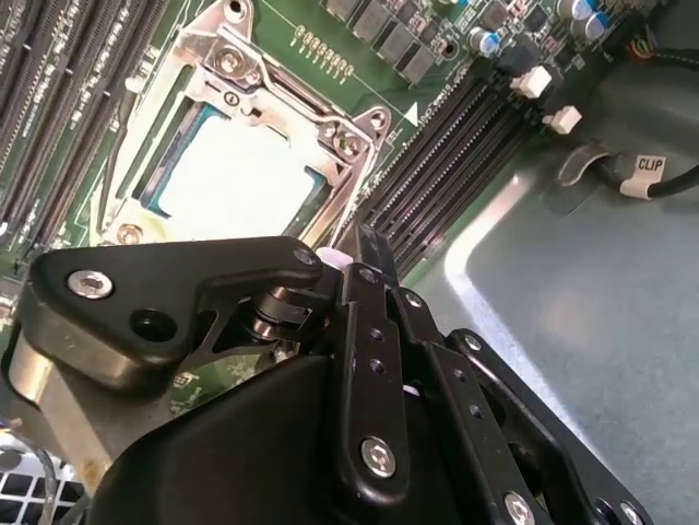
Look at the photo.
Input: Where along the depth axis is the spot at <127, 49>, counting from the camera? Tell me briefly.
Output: Close to 123 mm.
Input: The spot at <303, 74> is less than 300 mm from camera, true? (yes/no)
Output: Yes.
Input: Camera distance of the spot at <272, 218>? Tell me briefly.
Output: Roughly 157 mm from the viewpoint.
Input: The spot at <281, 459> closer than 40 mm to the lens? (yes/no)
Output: No.
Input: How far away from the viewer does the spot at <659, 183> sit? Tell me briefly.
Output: Approximately 129 mm.
